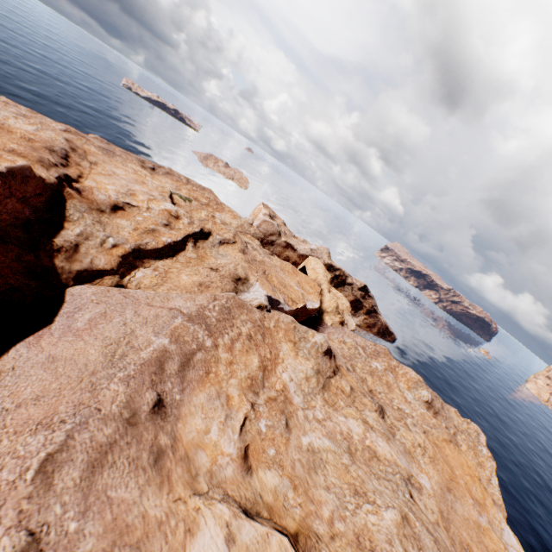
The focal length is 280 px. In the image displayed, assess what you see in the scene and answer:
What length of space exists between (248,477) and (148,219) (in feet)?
94.3

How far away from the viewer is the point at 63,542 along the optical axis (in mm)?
9547

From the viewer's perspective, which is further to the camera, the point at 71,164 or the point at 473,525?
the point at 71,164

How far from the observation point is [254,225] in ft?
209

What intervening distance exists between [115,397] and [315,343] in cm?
1961

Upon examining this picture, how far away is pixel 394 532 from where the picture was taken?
16297 mm

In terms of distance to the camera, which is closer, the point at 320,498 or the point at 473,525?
the point at 320,498

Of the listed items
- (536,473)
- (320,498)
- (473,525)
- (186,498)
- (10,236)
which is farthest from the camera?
(536,473)

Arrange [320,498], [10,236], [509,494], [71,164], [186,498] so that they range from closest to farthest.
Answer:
[186,498], [320,498], [10,236], [71,164], [509,494]

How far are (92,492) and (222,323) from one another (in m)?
14.1

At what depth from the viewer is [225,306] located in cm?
2572

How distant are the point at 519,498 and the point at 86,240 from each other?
83530 millimetres

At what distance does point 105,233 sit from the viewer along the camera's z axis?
27156mm

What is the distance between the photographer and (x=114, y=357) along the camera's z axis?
55.5ft

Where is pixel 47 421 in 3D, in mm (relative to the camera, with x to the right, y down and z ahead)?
(-10487, 6681, 12688)

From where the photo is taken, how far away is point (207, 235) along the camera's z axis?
40312 mm

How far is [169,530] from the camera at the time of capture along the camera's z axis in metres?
11.5

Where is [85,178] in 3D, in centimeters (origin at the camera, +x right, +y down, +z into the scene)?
(-2165, -1114, 3142)

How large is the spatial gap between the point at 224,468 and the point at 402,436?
1956 centimetres

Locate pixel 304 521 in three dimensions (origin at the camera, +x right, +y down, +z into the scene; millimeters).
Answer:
(1654, 14044, 15797)

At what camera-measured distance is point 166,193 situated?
144ft

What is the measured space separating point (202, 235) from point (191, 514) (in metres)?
32.3

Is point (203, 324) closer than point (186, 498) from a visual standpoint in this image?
No
